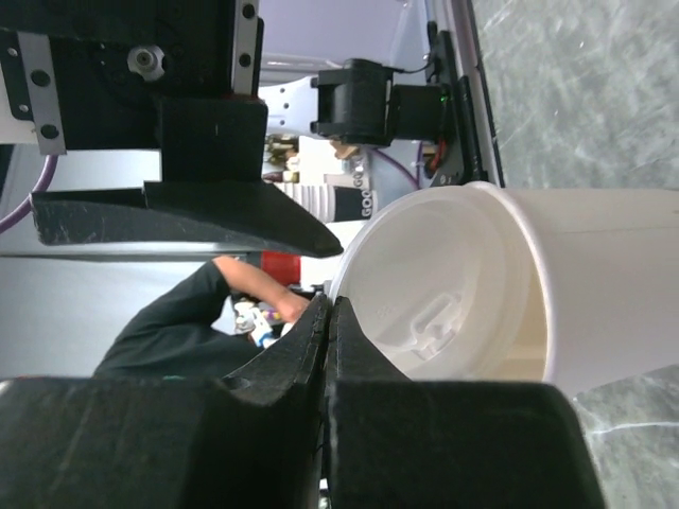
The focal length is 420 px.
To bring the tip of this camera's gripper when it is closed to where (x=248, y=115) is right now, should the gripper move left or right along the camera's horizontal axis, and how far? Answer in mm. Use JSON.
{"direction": "left", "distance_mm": 41}

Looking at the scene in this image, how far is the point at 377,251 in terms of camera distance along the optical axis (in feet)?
0.51

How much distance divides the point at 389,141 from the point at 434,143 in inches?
2.61

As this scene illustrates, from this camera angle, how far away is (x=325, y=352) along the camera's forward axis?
0.10m

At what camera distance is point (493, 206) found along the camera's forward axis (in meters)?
0.16

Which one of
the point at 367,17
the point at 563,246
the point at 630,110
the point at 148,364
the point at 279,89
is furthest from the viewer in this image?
the point at 148,364

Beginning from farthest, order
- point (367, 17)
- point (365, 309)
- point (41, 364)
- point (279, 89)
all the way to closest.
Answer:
1. point (41, 364)
2. point (367, 17)
3. point (279, 89)
4. point (365, 309)

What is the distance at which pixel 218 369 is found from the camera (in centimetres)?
106.2

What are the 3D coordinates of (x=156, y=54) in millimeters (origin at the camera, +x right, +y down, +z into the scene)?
(-81, -84, 176)

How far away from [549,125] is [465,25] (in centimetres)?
21.6

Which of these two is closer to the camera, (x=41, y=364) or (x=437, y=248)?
(x=437, y=248)

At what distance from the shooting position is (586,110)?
0.27 meters

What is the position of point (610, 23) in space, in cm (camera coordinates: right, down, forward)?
(15.6, -13.5, 24.5)

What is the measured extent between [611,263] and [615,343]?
0.089 feet

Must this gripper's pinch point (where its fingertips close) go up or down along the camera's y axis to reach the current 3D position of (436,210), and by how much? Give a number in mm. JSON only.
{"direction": "up", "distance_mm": 34}

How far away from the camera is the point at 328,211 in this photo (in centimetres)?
86.9

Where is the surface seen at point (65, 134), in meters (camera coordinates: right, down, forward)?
(-0.118, -0.049, 0.172)

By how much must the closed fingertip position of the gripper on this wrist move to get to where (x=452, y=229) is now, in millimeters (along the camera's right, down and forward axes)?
(46, -27, 12)

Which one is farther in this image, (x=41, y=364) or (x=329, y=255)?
(x=41, y=364)

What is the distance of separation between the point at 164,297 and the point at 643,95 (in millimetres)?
1170

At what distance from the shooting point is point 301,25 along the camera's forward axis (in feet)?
2.33

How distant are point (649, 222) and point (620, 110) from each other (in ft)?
0.36

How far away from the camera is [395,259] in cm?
15.9

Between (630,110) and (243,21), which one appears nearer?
(243,21)

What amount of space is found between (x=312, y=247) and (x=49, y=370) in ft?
10.14

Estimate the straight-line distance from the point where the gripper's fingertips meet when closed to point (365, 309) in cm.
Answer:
1.5

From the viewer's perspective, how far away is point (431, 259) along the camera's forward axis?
164mm
